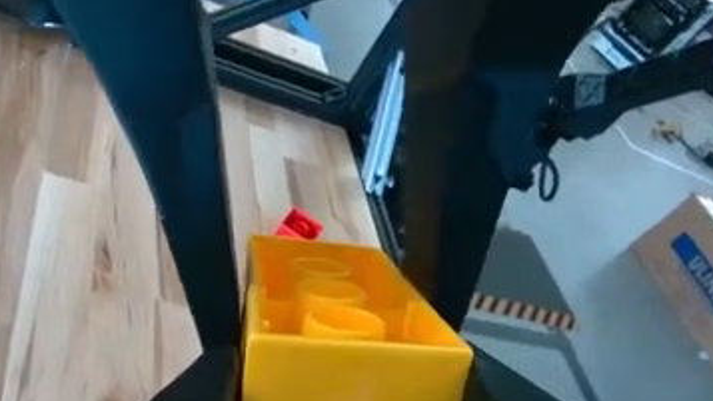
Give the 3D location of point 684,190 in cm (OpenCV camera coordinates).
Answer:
(197.3, -4.5, 419.8)

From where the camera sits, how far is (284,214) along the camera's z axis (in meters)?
0.591

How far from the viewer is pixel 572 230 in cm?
309.6

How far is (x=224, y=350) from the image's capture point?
0.320ft

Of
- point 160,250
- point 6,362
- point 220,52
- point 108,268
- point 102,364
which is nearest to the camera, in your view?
point 6,362

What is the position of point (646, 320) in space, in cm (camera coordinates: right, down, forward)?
(121.2, 51.4, 284.2)

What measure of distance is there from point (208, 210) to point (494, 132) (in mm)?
49

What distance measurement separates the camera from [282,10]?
2.153 ft

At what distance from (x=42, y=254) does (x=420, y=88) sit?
37.1cm

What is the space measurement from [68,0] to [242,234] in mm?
457

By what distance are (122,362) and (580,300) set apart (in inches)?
99.45

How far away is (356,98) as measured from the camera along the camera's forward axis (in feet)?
2.462

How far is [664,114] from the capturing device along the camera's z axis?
16.425 feet

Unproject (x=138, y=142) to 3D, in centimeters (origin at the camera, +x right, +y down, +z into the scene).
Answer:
(-3.5, -0.9, 10.0)

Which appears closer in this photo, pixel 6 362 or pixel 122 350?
pixel 6 362

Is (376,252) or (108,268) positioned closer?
(376,252)

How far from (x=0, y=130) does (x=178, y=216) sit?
17.71 inches

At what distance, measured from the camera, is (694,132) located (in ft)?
16.084

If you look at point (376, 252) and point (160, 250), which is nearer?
point (376, 252)

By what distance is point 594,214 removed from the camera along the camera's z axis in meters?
3.361

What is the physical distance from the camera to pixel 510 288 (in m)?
2.430

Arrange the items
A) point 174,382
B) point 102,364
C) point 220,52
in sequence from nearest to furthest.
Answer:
point 174,382, point 102,364, point 220,52

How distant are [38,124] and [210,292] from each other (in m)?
0.464
